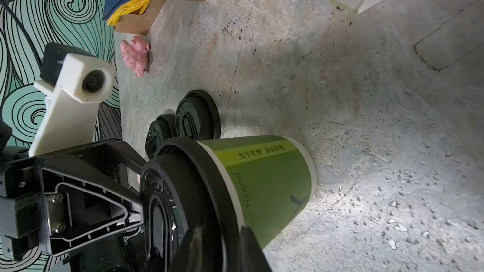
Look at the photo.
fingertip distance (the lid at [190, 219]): 1.5 cm.
